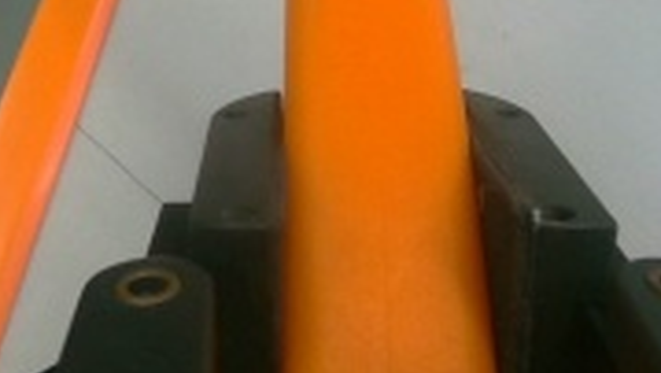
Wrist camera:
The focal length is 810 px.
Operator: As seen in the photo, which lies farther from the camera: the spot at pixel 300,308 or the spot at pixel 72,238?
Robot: spot at pixel 72,238
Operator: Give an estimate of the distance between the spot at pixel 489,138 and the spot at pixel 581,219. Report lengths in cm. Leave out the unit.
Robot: 2.0
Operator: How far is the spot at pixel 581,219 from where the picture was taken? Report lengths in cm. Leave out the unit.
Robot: 7.6
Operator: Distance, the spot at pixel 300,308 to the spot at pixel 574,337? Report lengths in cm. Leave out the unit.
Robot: 2.7
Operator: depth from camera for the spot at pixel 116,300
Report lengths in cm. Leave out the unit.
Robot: 6.9
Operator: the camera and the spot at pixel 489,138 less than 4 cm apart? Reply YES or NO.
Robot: NO
